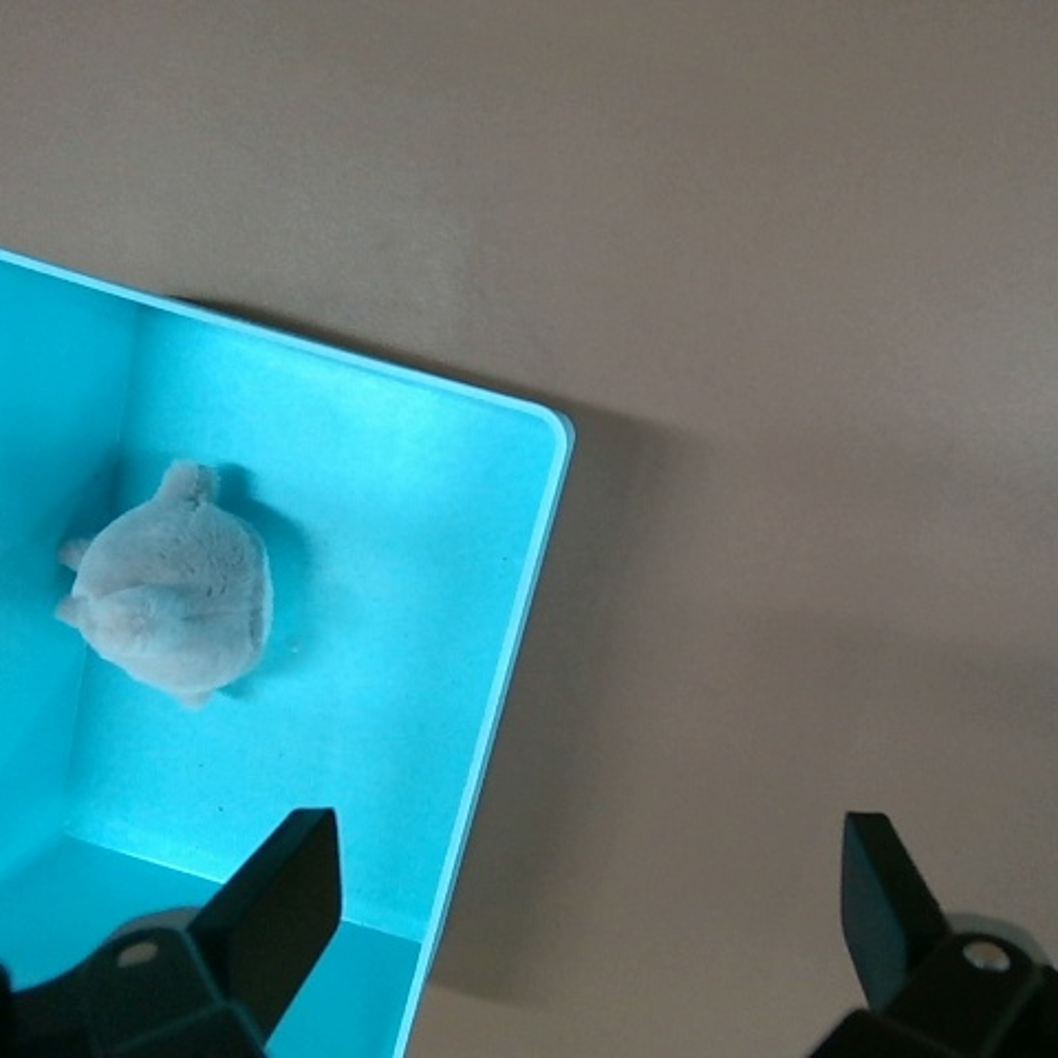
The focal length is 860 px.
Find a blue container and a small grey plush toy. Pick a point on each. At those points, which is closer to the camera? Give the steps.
Blue container: pixel (95, 805), depth: about 46.5 cm
Small grey plush toy: pixel (168, 600), depth: about 35.0 cm
Compare the depths: 35.0 < 46.5
Closer to the camera: small grey plush toy
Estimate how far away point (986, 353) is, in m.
0.394
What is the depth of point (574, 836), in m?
0.454
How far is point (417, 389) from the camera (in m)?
0.411
